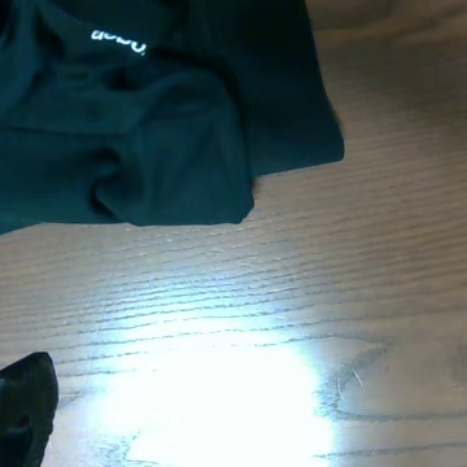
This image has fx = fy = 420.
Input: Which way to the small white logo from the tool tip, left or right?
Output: left
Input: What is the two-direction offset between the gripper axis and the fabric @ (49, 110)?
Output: 119 mm to the left and 35 mm up
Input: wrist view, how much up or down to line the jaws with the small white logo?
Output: 73 mm up
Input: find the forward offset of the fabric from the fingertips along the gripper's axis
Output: 169 mm
